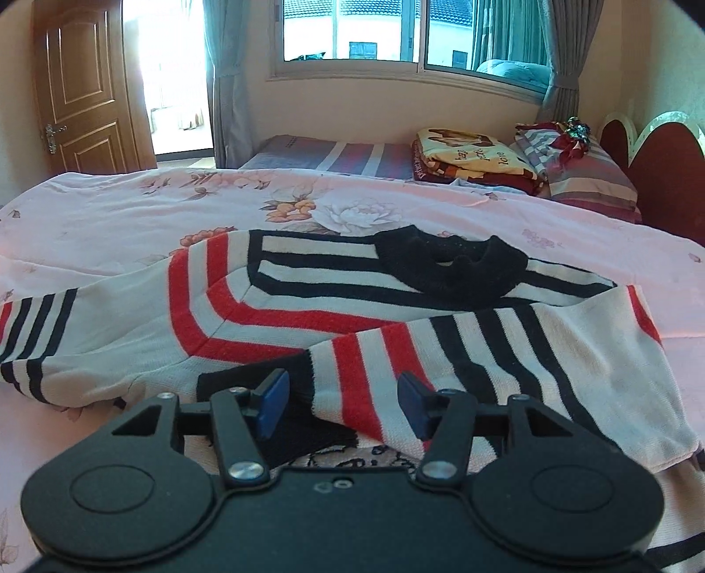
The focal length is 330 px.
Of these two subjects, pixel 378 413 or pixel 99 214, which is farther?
pixel 99 214

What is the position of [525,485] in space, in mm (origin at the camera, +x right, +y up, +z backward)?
(34, -35, -48)

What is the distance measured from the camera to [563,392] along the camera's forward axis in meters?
0.19

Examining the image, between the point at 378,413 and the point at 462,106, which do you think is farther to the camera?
the point at 462,106

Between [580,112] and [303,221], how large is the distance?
1.97 meters

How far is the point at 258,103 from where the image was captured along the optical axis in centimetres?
167.1

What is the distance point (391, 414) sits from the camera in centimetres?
17.8

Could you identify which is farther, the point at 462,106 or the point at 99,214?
the point at 462,106

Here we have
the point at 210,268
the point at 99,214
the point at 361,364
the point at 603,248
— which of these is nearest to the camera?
the point at 361,364

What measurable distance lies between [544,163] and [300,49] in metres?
1.59

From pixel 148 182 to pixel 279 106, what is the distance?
149.8 cm

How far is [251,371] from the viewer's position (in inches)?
7.67

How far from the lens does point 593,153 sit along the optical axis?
98.7 cm

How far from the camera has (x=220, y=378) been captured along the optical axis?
0.19 meters

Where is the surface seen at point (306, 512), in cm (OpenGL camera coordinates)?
(-0.6, -3.5, -4.7)

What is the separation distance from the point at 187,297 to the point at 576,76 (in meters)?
2.08

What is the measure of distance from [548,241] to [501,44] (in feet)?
10.19

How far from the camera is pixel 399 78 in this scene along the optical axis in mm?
1485

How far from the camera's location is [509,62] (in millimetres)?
1642

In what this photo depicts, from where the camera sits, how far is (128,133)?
1.80m

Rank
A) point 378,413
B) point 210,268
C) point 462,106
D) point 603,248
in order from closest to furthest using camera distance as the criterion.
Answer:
1. point 378,413
2. point 210,268
3. point 603,248
4. point 462,106

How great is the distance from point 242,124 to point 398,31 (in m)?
1.12

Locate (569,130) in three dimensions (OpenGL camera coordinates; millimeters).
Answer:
(1049, 800, -1119)
